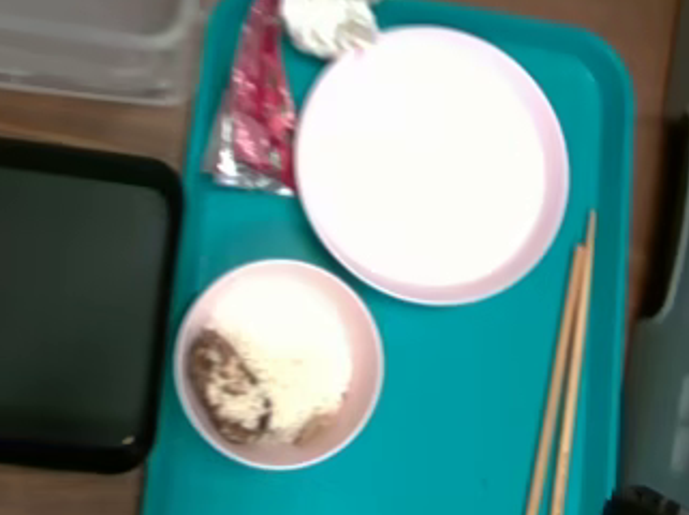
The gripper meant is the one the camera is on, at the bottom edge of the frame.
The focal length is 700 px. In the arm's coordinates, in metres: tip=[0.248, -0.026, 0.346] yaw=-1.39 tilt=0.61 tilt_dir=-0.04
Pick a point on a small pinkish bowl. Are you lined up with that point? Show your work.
Small pinkish bowl: at (260, 455)
Spot straight below the gripper: (184, 397)
Error right in the image ≈ 0.045 m
Error up in the image ≈ -0.034 m
Image right, in the arm's axes = (cos(yaw), sin(yaw)) = (cos(-1.39), sin(-1.39)) = (0.180, -0.984)
Image up, in the arm's axes = (-sin(yaw), cos(yaw)) = (0.984, 0.180)
Move = error right * image right + error up * image up = 0.045 * (0.180, -0.984) + (-0.034) * (0.984, 0.180) = (-0.025, -0.050) m
Target = tip + move = (0.248, -0.026) + (-0.025, -0.050) = (0.223, -0.076) m
Distance to move = sqrt((-0.025)^2 + (-0.050)^2) = 0.056 m
Lined up (within 0.02 m)? 0.056 >= 0.02, so no
